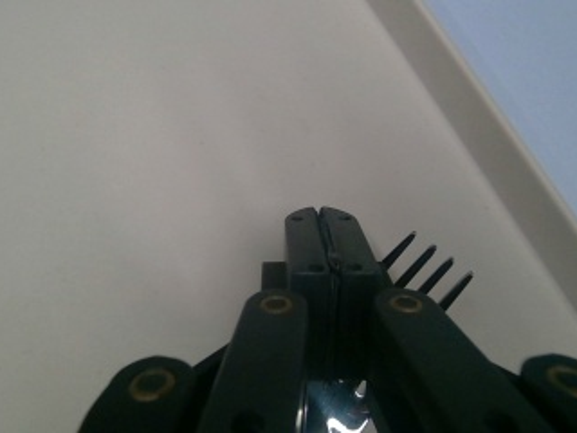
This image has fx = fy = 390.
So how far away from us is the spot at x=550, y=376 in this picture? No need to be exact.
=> Approximately 0.05 m
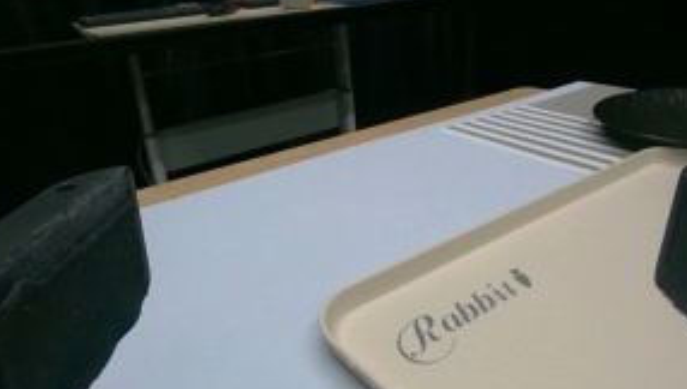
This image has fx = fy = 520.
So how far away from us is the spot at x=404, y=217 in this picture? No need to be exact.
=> Approximately 0.40 m
